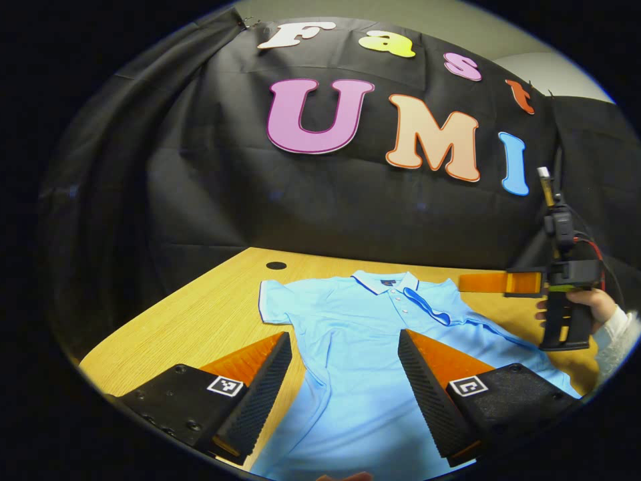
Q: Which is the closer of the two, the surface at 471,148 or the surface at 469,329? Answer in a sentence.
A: In the depth comparison of the surface at 471,148 and the surface at 469,329, the closer one is the surface at 469,329.
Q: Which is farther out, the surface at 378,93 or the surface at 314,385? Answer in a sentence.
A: As for the surface at 378,93 and the surface at 314,385, the farther away is the surface at 378,93.
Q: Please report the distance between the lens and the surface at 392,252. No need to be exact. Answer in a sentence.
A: Relative to the camera, the surface at 392,252 sits at a depth of 25 inches.
